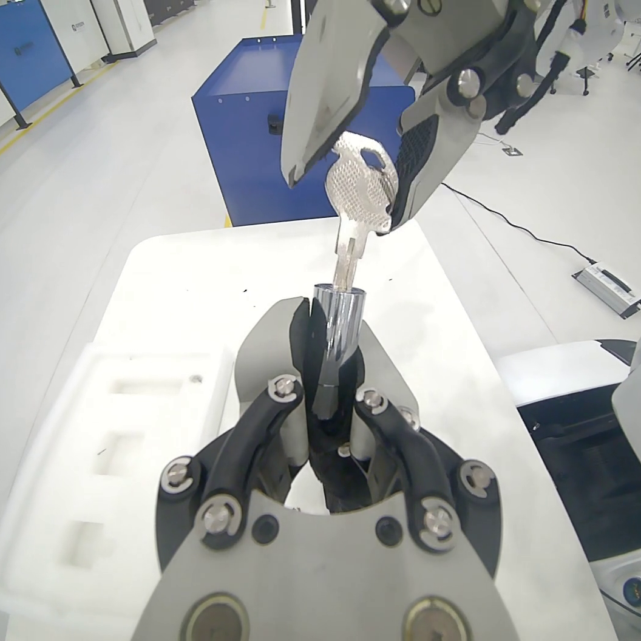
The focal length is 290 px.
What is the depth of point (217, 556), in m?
0.054
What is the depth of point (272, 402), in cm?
8.0
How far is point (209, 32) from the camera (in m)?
4.325
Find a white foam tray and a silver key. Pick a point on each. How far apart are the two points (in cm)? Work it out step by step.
White foam tray: at (71, 559), depth ≈ 25.3 cm
Silver key: at (360, 192), depth ≈ 9.6 cm
Difference across the image ≈ 37.5 cm
Depth difference = 25.3 - 9.6 = 15.7 cm
Distance = √(difference across the image² + depth difference²) = √(37.5² + 15.7²) = 40.7 cm
